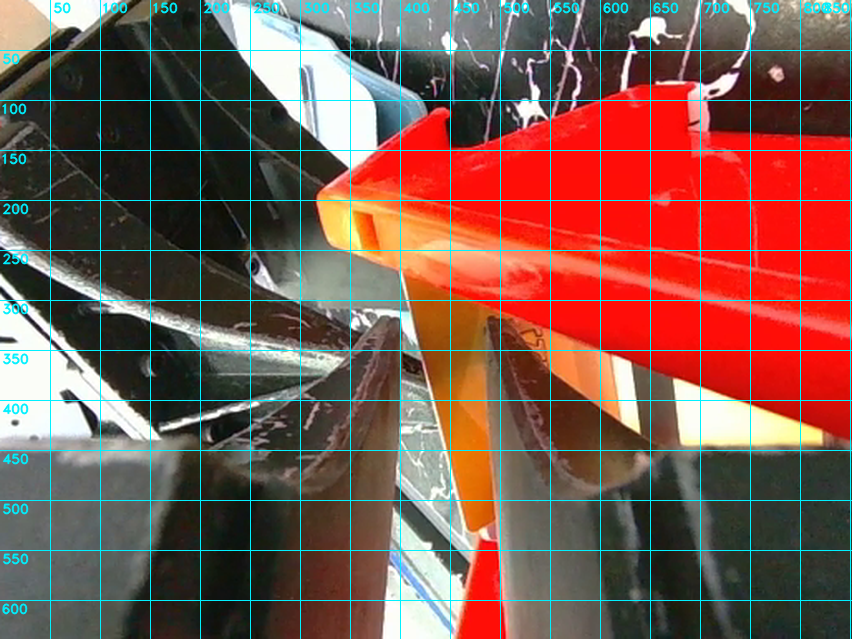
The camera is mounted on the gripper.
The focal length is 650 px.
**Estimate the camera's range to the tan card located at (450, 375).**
13.9 cm

